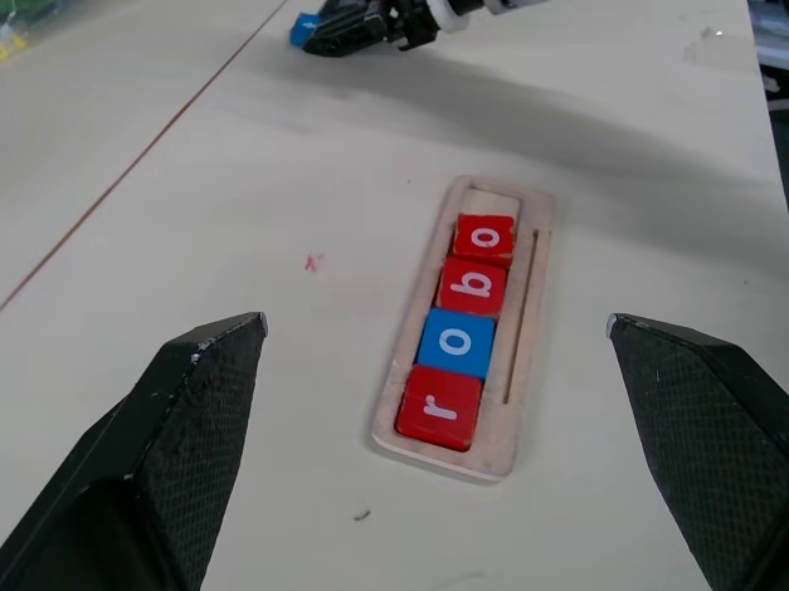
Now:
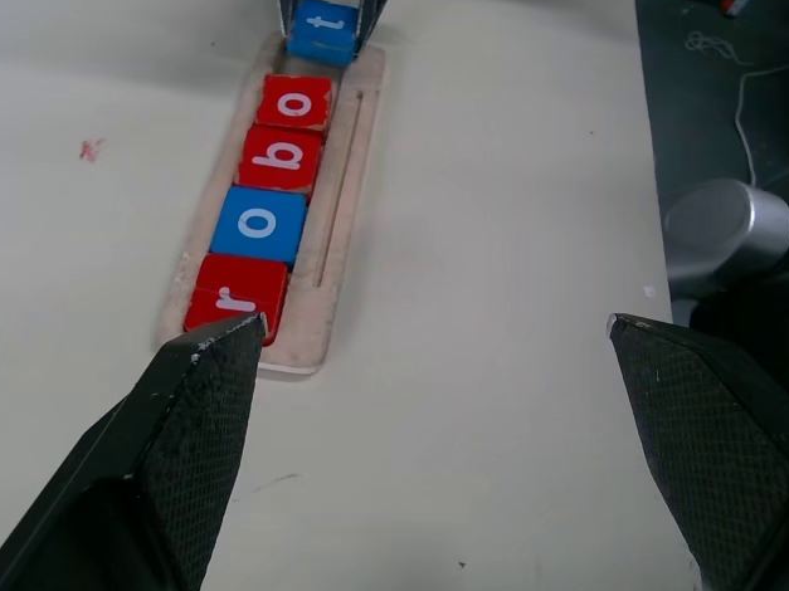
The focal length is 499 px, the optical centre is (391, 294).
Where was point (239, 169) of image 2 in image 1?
[439, 293]
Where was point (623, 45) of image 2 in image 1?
[773, 200]
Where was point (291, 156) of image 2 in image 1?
[482, 285]
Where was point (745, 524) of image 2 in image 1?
on the gripper
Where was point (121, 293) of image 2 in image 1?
[340, 389]
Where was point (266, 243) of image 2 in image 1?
[463, 360]
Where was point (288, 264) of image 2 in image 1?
[481, 380]
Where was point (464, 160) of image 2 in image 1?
[629, 298]
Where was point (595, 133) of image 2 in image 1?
[752, 282]
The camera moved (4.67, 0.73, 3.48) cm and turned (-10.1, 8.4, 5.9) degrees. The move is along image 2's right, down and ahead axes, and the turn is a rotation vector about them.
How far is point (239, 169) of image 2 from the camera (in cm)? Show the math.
In image 1: (439, 293)
Lens distortion: small
Without the rotation = (439, 293) rotated by (10.1, -8.4, -5.9) degrees = (361, 203)
Disparity in x = 361 - 239 = 122 px
Pixels from centre = 361 - 391 = -30 px
Depth = (focal length * move right - pixels from centre * move ahead) / disparity = (499 * 4.67 - (-30) * 3.48) / 122 = (2330.33 - (-104.4)) / 122 = 2434.73 / 122 = 20.0 cm
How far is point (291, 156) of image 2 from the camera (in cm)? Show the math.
In image 1: (482, 285)
Lens distortion: small
Without the rotation = (482, 285) rotated by (10.1, -8.4, -5.9) degrees = (403, 191)
Disparity in x = 403 - 291 = 112 px
Pixels from centre = 403 - 391 = 12 px
Depth = (focal length * move right - pixels from centre * move ahead) / disparity = (499 * 4.67 - 12 * 3.48) / 112 = (2330.33 - 41.76) / 112 = 2288.57 / 112 = 20.4 cm
